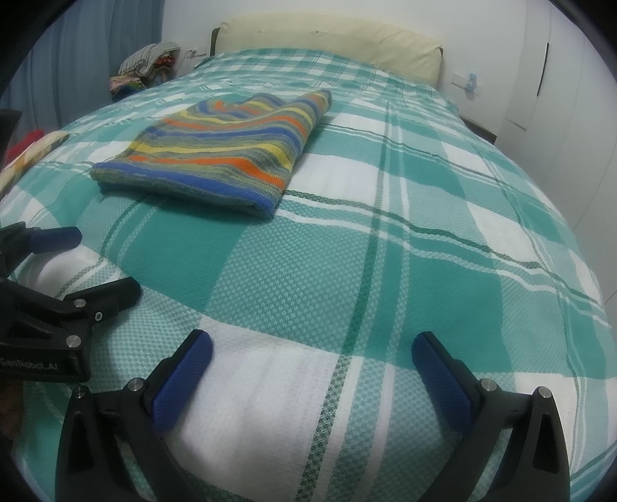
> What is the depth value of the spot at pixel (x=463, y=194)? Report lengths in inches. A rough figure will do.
8 in.
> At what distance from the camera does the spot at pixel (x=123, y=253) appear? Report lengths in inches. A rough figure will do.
4 in.
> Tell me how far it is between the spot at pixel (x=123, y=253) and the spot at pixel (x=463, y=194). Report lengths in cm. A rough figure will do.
28 cm.
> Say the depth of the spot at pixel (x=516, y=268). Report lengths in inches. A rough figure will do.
5 in.
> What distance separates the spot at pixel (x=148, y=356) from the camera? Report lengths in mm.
79 mm.
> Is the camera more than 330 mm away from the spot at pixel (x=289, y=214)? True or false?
False.
